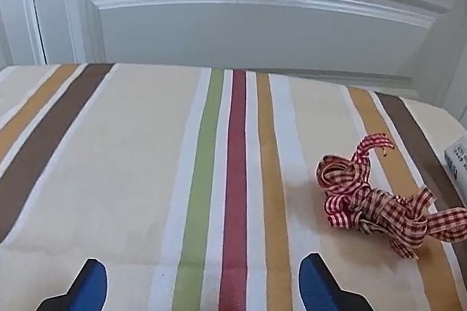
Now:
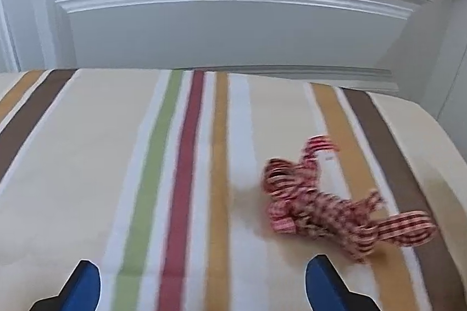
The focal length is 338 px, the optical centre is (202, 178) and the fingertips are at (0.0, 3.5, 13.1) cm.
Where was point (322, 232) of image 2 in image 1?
[374, 227]
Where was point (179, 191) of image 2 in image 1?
[233, 186]
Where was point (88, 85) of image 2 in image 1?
[128, 80]
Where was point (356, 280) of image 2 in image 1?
[404, 274]
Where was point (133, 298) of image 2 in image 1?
[196, 289]
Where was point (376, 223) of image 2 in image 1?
[426, 218]
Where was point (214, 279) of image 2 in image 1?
[272, 272]
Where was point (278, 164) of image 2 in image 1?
[332, 160]
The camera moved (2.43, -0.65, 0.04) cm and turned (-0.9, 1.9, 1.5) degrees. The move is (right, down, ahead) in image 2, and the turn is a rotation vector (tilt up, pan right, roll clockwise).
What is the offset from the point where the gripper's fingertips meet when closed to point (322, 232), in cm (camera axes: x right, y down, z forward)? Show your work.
Same point in image 1: (374, 227)
Lens distortion: too large to triangulate
Depth by eye ≈ 16.1 cm
Right of the camera ≈ 6.1 cm
Down from the camera ≈ 2.7 cm
Offset = (right, down, depth) - fingertips = (6.1, 2.7, 16.1) - (0.0, 3.5, 13.1) = (6.1, -0.8, 3.0) cm
Between the fingers? no
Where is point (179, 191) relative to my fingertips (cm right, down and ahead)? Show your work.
Same point in image 1: (233, 186)
Lens distortion: small
Without the rotation = (233, 186) rotated by (0.9, -1.9, -1.5) degrees = (222, 180)
Parallax in x = 222 - 179 = 43 px
Pixels from centre = 222 - 202 = 20 px
Depth = (focal length * move right - pixels from centre * move ahead) / parallax = (338 * 2.43 - 20 * 0.04) / 43 = (821.34 - 0.8) / 43 = 820.54 / 43 = 19.1 cm
Right of the camera = (x - centre x) * depth / focal length = (179 - 202) * 19.1 / 338 = -1.3 cm
Down from the camera = (y - centre y) * depth / focal length = (191 - 178) * 19.1 / 338 = 0.7 cm
Offset = (right, down, depth) - fingertips = (-1.3, 0.7, 19.1) - (0.0, 3.5, 13.1) = (-1.3, -2.8, 6.0) cm
Between the fingers? no
